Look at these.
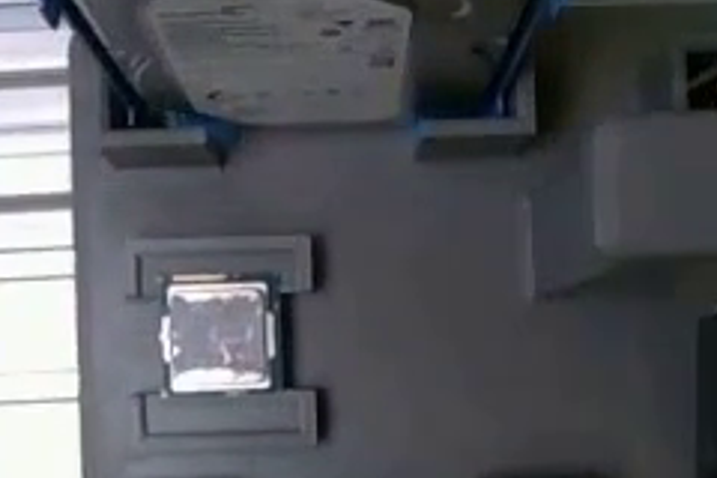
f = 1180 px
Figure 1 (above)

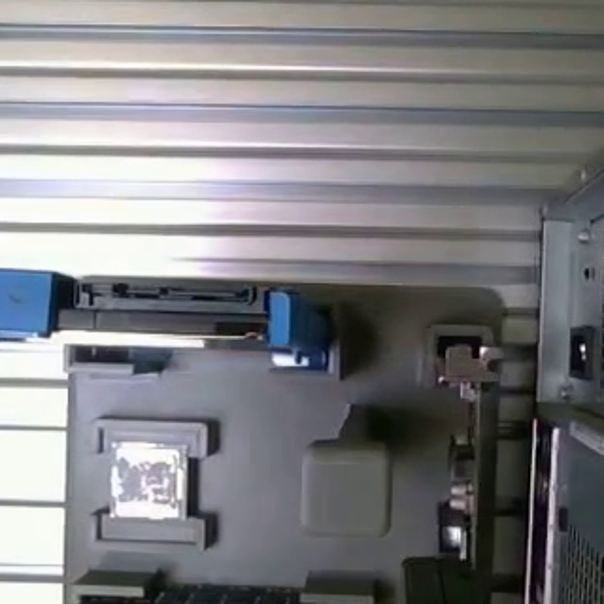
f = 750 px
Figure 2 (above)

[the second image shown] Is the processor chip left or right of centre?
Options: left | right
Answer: left
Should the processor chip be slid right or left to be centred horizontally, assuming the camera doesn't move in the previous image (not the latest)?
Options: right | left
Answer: right
